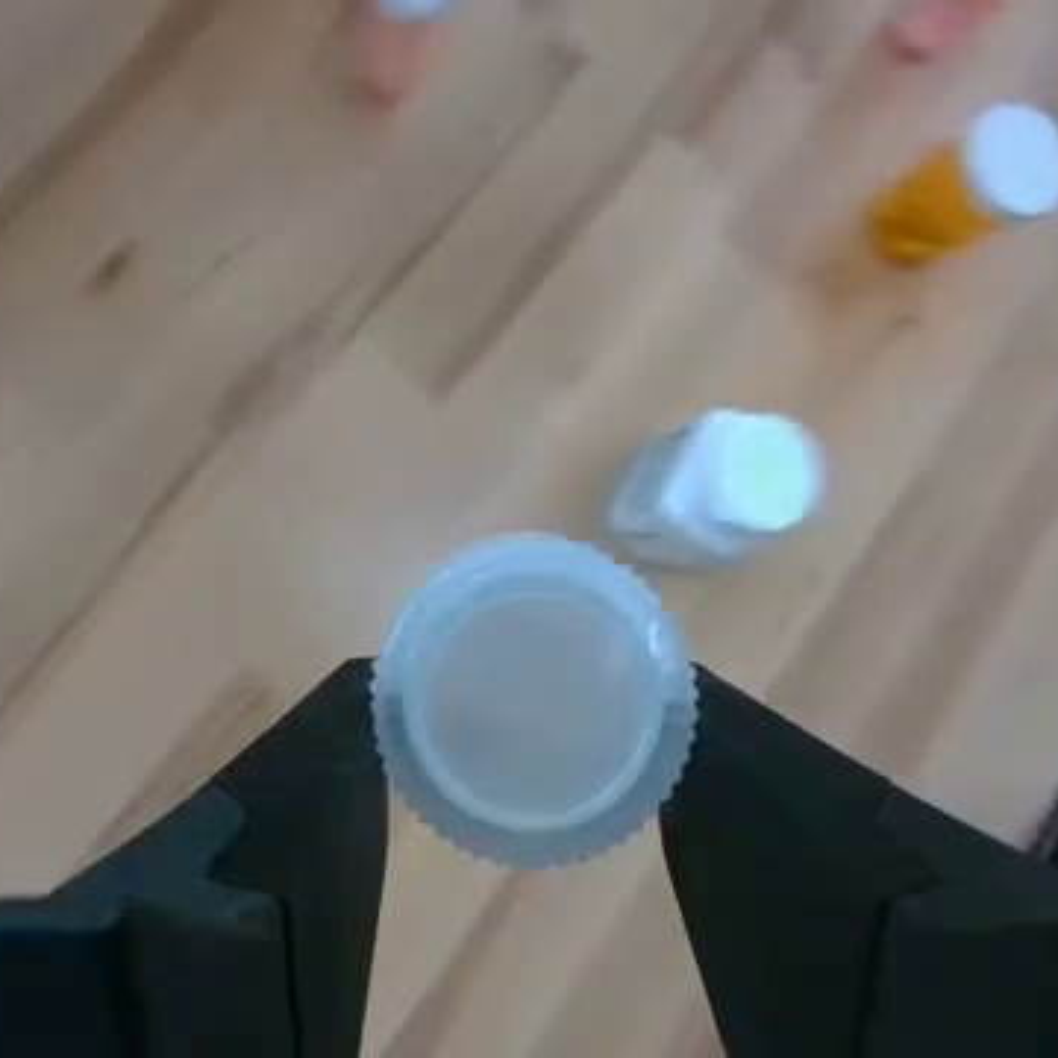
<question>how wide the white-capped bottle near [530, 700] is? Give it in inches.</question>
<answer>1.1 in</answer>
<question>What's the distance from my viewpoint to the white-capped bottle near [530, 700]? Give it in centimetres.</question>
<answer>8.4 cm</answer>
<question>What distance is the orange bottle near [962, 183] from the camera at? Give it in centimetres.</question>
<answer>36.3 cm</answer>
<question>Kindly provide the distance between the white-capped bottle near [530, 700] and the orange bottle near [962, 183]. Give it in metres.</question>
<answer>0.372 m</answer>
